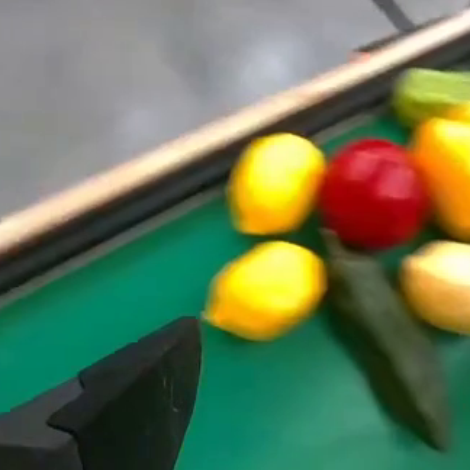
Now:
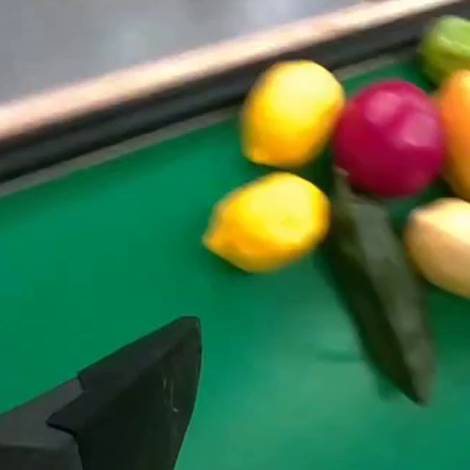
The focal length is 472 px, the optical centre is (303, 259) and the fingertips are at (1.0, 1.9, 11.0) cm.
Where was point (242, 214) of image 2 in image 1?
[238, 288]
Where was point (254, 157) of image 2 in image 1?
[244, 229]
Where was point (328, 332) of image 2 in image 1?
[339, 390]
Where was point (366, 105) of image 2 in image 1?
[344, 166]
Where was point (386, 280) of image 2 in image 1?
[389, 331]
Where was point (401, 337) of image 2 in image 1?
[411, 384]
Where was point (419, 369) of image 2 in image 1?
[433, 413]
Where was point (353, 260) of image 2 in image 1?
[354, 315]
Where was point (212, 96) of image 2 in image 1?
[200, 178]
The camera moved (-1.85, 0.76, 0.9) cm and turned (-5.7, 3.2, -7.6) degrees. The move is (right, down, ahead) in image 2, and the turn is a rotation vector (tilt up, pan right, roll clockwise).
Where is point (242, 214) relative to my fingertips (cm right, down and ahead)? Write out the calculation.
Match in image 1: (238, 288)
Lens distortion: small
With the camera's turn undone = (238, 288) rotated by (5.7, -3.2, 7.6) degrees = (211, 230)
Parallax in x = 211 - 242 = -31 px
Pixels from centre = 211 - 303 = -92 px
Depth = (focal length · move right - pixels from centre · move ahead) / parallax = (472 · (-1.85) - (-92) · 0.9) / (-31) = (-873.2 - (-82.8)) / (-31) = -790.4 / (-31) = 25.5 cm
Right of the camera = (x - centre x) · depth / focal length = (242 - 303) · 25.5 / 472 = -3.3 cm
Down from the camera = (y - centre y) · depth / focal length = (214 - 259) · 25.5 / 472 = -2.4 cm
From the fingertips = (right, down, depth) - fingertips = (-3.3, -2.4, 25.5) - (1.0, 1.9, 11.0) = (-4.3, -4.3, 14.5) cm
Is that point where the fingertips would close? no
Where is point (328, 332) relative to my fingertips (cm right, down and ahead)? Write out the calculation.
Match in image 1: (339, 390)
Lens distortion: small
With the camera's turn undone = (339, 390) rotated by (5.7, -3.2, 7.6) degrees = (298, 342)
Parallax in x = 298 - 328 = -30 px
Pixels from centre = 298 - 303 = -5 px
Depth = (focal length · move right - pixels from centre · move ahead) / parallax = (472 · (-1.85) - (-5) · 0.9) / (-30) = (-873.2 - (-4.5)) / (-30) = -868.7 / (-30) = 29.0 cm
Right of the camera = (x - centre x) · depth / focal length = (328 - 303) · 29.0 / 472 = 1.5 cm
Down from the camera = (y - centre y) · depth / focal length = (332 - 259) · 29.0 / 472 = 4.5 cm
From the fingertips = (right, down, depth) - fingertips = (1.5, 4.5, 29.0) - (1.0, 1.9, 11.0) = (0.5, 2.6, 18.0) cm
Is that point where the fingertips would close? no
